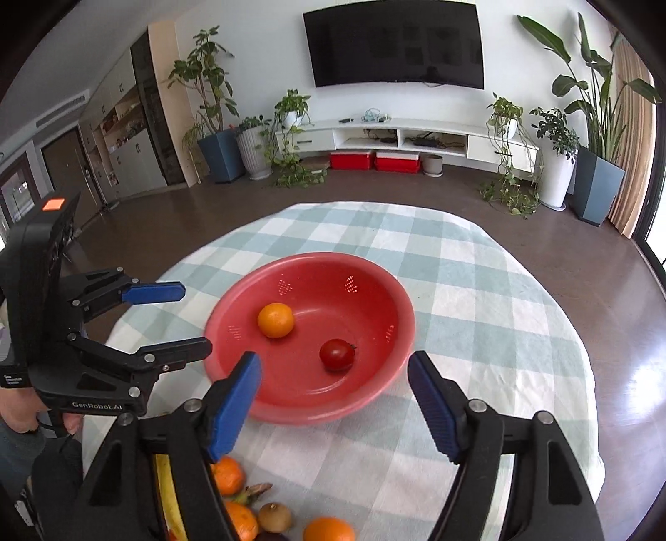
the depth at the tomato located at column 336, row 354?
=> about 23.0 centimeters
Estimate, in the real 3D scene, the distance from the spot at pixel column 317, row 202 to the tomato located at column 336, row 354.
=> about 152.0 centimeters
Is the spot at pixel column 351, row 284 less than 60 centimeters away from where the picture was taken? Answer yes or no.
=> yes
